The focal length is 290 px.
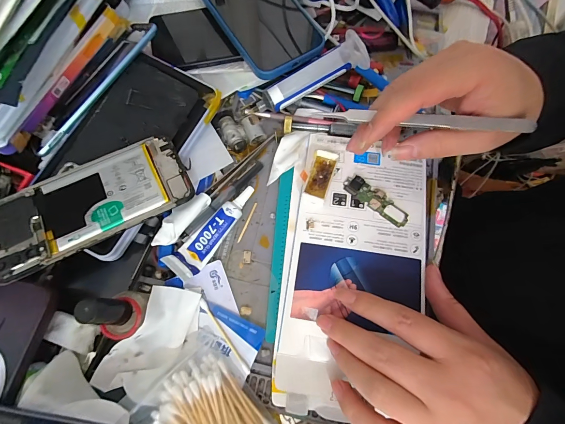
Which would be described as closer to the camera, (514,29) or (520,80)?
(520,80)

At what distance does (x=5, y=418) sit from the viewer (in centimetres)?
18.2

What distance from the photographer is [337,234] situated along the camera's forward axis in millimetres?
264

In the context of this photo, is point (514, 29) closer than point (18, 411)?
No

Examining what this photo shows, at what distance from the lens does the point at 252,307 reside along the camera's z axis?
0.256m

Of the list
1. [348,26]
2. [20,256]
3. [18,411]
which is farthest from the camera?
[348,26]

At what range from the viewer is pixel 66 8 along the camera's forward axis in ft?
0.831

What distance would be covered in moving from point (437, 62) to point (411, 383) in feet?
0.701

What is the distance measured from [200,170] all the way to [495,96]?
24.4 centimetres

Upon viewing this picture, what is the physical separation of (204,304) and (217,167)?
5.07 inches

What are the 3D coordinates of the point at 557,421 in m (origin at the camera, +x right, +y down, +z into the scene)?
(0.167, 0.127, 0.179)

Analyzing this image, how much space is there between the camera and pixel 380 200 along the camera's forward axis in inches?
10.66

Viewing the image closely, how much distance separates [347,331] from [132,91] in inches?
11.19

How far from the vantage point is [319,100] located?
319mm

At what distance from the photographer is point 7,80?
0.230 m

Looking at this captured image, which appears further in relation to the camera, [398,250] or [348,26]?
[348,26]

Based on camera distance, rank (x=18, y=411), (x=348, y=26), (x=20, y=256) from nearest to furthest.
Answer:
1. (x=18, y=411)
2. (x=20, y=256)
3. (x=348, y=26)

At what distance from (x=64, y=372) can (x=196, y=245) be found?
132 millimetres

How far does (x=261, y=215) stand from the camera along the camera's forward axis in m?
0.286

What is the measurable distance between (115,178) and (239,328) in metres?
0.167

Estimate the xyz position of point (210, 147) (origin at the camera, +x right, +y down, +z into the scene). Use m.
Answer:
(-0.072, -0.064, 0.293)

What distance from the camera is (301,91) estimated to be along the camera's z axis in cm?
29.8

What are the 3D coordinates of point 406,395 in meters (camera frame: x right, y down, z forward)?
(0.076, 0.112, 0.180)
